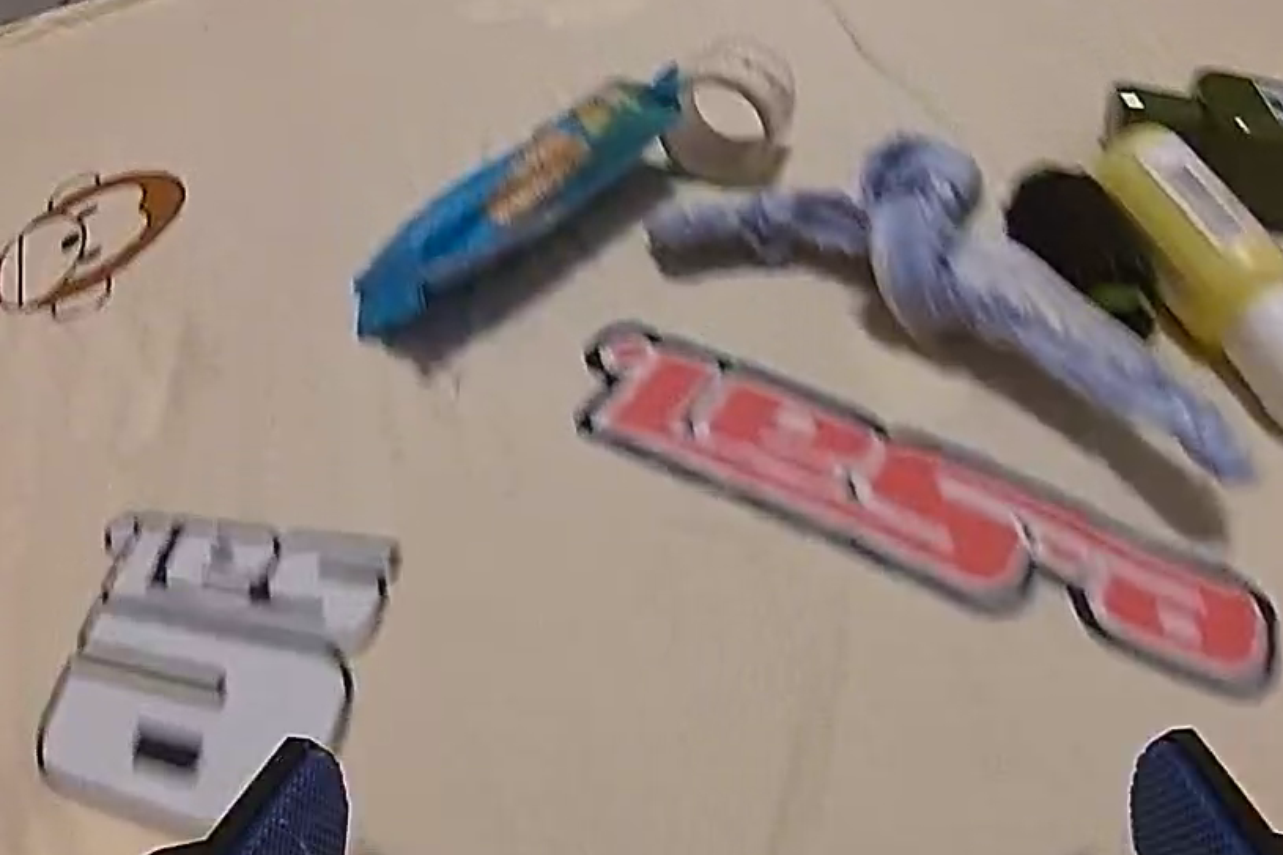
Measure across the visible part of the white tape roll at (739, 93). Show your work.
True size ≈ 2.8 cm
Edges: (683, 102), (789, 125)
Size in pixels = √((789 − 683)² + (125 − 102)²) = 108 px
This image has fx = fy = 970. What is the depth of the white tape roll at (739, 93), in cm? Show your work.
Depth = focal length × true size ÷ size in pixels = 970 × 2.8 ÷ 108 = 25.1 cm
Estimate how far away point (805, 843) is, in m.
0.134
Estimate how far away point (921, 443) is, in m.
0.187
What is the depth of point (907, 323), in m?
0.202
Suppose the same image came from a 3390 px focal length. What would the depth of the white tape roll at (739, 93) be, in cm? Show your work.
Depth = focal length × true size ÷ size in pixels = 3390 × 2.8 ÷ 108 = 87.9 cm
